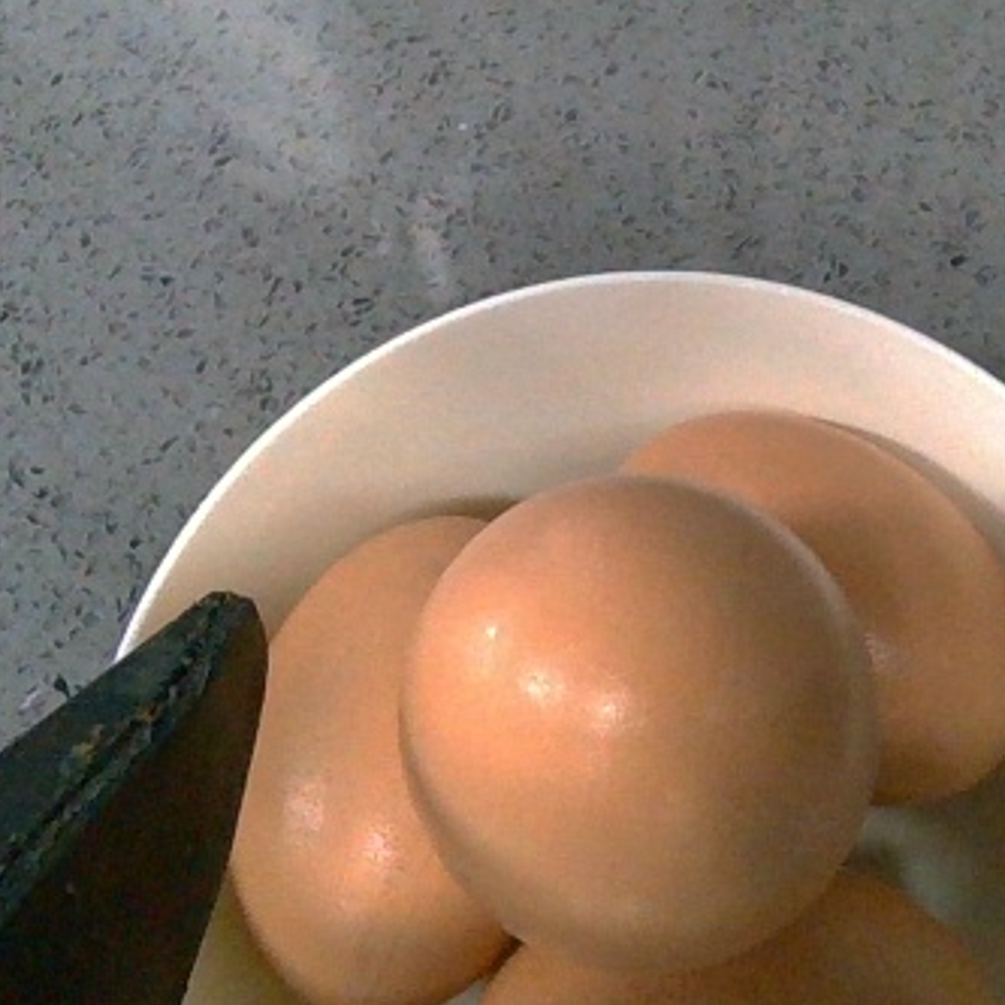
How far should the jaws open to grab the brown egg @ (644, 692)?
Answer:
3.9 centimetres
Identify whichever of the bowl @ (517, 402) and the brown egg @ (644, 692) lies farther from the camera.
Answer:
the bowl
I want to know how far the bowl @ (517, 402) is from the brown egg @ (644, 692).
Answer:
6.8 centimetres
